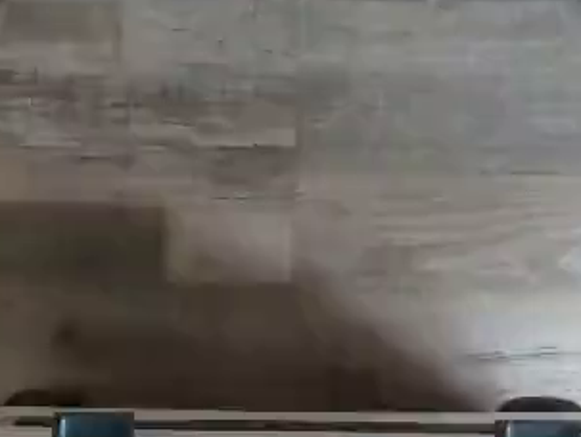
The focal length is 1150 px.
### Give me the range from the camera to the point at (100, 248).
Looks like 95.9 centimetres.

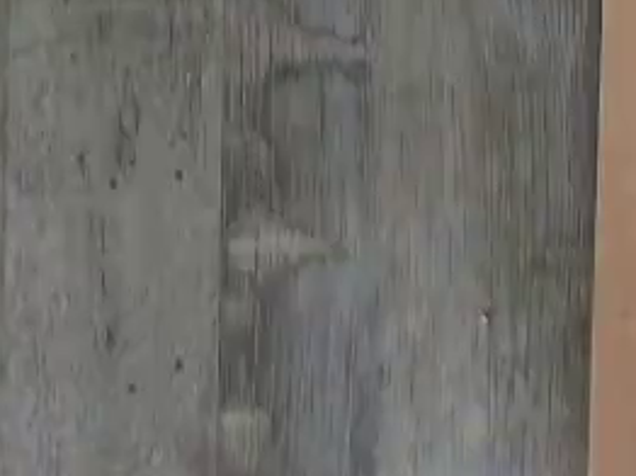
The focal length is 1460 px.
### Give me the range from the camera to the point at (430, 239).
Looks like 37.6 centimetres.

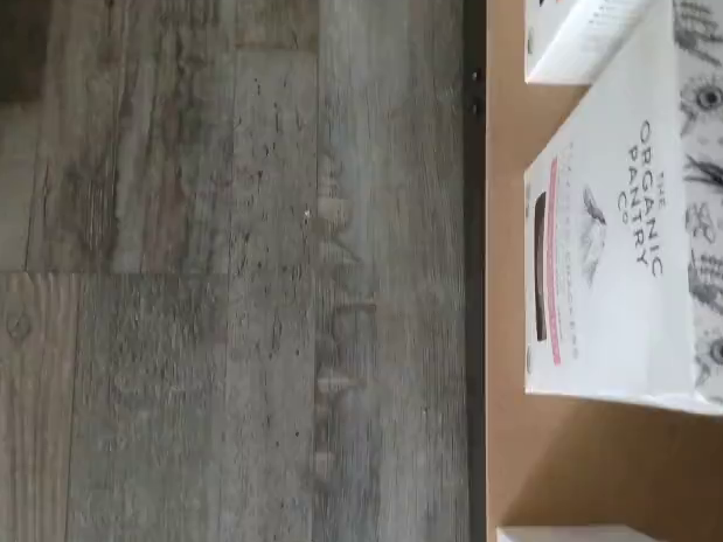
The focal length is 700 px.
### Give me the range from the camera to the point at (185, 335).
Looks like 43.1 centimetres.

